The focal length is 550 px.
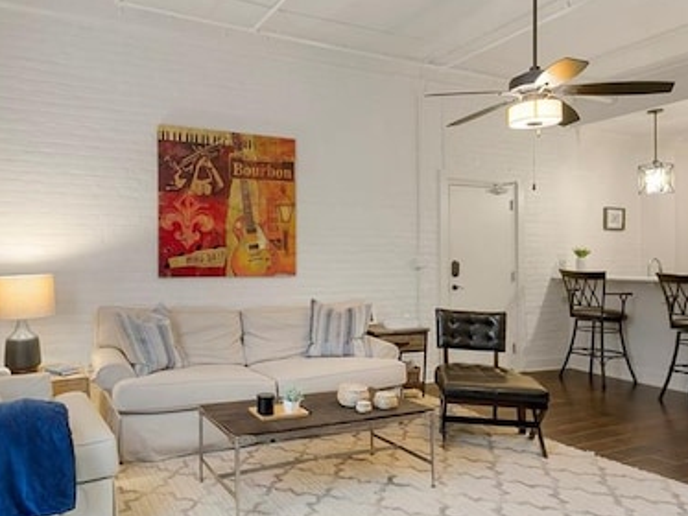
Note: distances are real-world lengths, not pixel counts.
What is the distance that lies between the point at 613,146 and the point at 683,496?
16.5ft

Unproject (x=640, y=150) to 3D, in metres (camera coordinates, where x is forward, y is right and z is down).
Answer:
(7.56, 3.68, -1.37)

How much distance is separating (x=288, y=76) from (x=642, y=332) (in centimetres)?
436

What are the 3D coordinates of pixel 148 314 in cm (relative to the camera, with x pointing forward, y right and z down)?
(389, -146, 42)

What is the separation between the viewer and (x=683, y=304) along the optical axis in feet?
18.6

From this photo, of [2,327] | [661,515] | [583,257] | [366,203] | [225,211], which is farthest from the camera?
[583,257]

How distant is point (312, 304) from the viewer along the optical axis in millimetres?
4609

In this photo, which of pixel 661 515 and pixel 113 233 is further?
pixel 113 233

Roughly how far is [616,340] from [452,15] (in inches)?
152

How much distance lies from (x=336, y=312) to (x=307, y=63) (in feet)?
7.54

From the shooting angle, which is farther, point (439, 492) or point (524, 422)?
point (524, 422)

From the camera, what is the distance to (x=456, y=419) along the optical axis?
383 cm

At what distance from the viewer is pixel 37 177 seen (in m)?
3.76

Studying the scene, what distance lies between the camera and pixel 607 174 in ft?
23.6

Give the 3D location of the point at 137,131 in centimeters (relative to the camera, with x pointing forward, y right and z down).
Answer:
(416, -166, -101)

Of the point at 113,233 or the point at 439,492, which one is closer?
the point at 439,492

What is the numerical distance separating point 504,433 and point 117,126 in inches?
146

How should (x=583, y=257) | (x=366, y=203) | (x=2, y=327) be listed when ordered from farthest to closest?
(x=583, y=257), (x=366, y=203), (x=2, y=327)

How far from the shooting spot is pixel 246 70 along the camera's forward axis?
15.4 ft

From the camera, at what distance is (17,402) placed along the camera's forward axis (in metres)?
2.12

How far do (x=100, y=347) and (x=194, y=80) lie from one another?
2.30 metres

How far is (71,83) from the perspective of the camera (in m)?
3.89

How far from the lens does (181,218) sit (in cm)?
433
